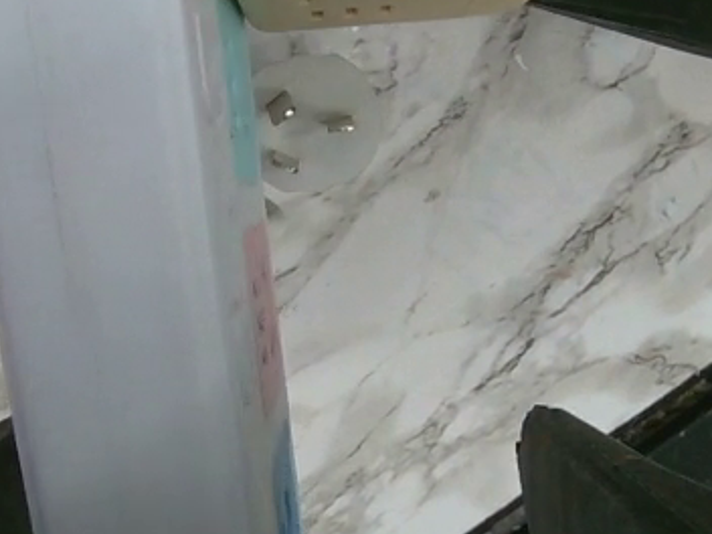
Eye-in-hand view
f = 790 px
Query: Estimate the camera's range to the power strip at (112, 342).
1) 1.7 inches 2) 8.0 inches 3) 3.7 inches 4) 17.2 inches
Result: 3
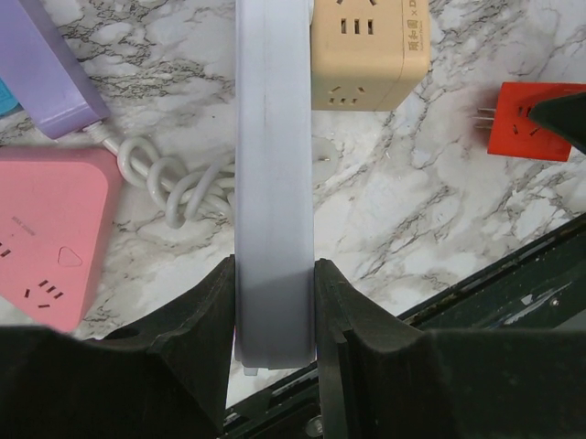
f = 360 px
Query: Estimate the camera's range to the tan cube plug at (368, 50).
1) 13.4 inches 2) 3.4 inches 3) 6.8 inches 4) 26.4 inches
Result: 3
